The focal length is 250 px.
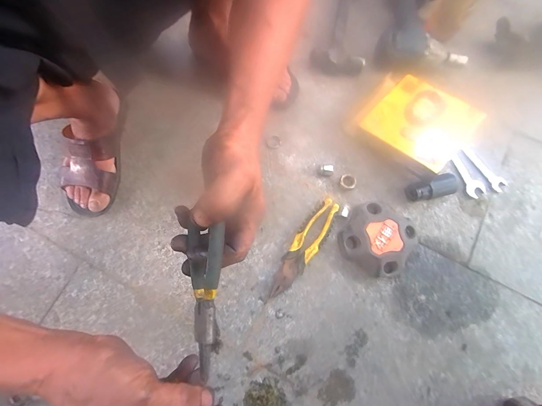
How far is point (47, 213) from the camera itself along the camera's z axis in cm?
44.8

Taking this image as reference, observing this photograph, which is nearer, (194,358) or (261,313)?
(194,358)

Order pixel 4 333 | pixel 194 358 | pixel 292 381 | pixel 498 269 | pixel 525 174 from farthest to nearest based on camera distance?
pixel 525 174 > pixel 498 269 > pixel 292 381 > pixel 194 358 > pixel 4 333

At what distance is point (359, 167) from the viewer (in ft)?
1.606

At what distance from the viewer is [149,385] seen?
18.4 cm

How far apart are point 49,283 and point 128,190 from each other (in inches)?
7.94

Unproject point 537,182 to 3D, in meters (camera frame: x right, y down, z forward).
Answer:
(0.515, -0.040, 0.485)

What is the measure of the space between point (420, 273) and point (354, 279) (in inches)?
4.64

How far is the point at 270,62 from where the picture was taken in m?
0.249

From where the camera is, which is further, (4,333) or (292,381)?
(292,381)

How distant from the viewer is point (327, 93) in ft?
1.761

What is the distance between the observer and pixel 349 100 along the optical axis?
539mm

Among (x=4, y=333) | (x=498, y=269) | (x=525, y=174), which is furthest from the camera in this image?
(x=525, y=174)

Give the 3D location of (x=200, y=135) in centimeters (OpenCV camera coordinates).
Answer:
(-14.0, -13.4, 50.1)

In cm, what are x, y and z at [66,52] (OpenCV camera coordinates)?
(-23.5, -17.2, 28.7)

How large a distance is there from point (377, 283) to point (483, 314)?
0.597 ft

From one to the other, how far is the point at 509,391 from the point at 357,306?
0.261m

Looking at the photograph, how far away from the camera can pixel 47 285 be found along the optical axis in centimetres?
42.7

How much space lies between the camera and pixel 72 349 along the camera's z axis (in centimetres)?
18.6

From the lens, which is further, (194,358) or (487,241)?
(487,241)

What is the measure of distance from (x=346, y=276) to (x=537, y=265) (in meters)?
0.338

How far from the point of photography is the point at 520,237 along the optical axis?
1.499 feet

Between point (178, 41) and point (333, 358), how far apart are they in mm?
675
